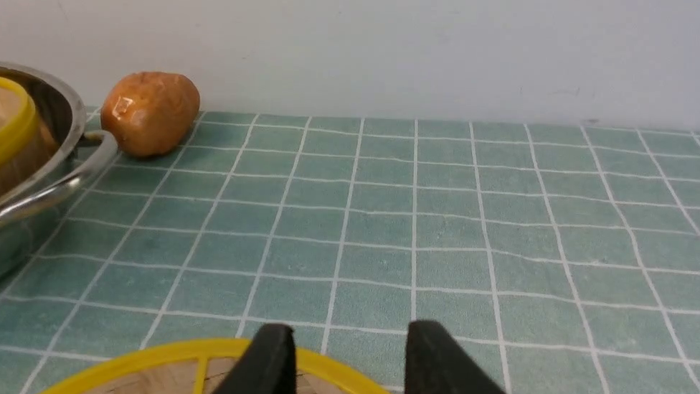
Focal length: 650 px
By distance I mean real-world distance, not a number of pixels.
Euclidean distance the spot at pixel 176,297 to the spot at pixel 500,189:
9.2 inches
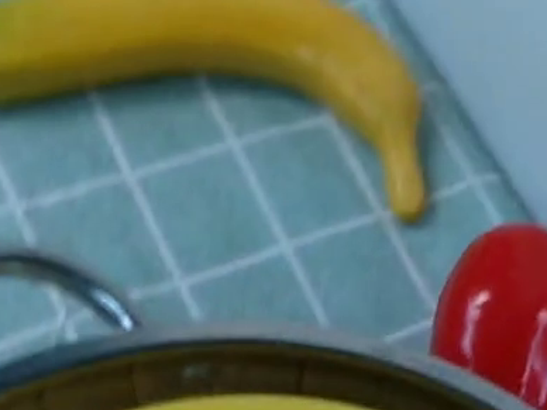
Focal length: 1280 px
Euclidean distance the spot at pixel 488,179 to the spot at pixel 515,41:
2.3 inches
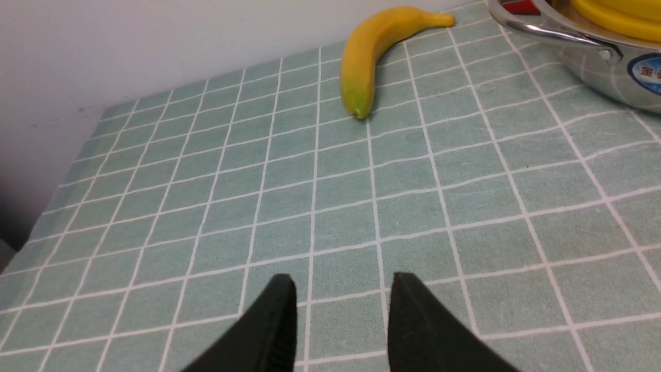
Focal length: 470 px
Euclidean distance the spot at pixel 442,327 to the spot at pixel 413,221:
9.1 inches
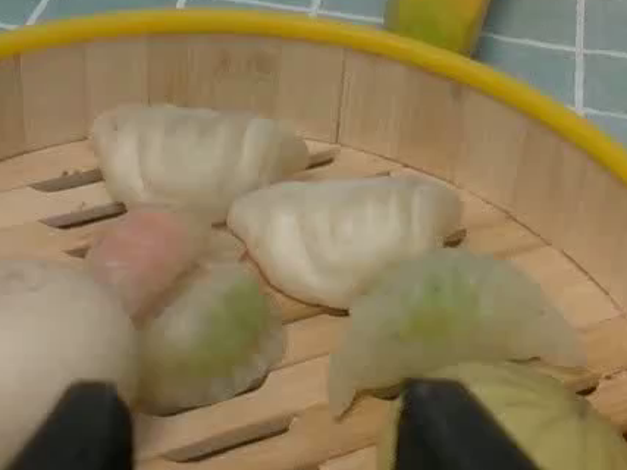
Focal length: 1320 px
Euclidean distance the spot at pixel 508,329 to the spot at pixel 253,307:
2.4 inches
